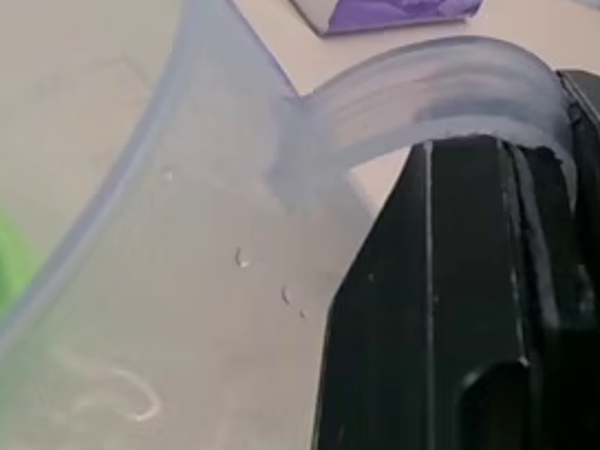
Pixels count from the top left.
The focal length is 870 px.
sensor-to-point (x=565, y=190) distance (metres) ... 0.070
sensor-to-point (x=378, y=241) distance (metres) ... 0.066
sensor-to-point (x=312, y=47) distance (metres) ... 0.512
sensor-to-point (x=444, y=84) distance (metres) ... 0.084
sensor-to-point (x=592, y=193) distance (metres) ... 0.066
